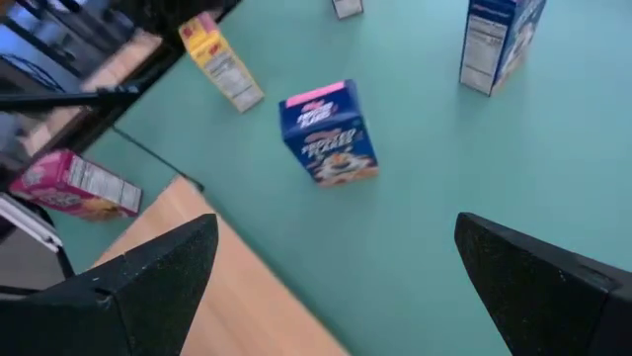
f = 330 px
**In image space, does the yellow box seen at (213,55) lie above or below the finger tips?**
Above.

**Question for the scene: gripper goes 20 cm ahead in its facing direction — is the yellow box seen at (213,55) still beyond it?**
Yes.

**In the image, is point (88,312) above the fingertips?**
No.

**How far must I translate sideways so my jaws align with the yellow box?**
13.6 cm left.

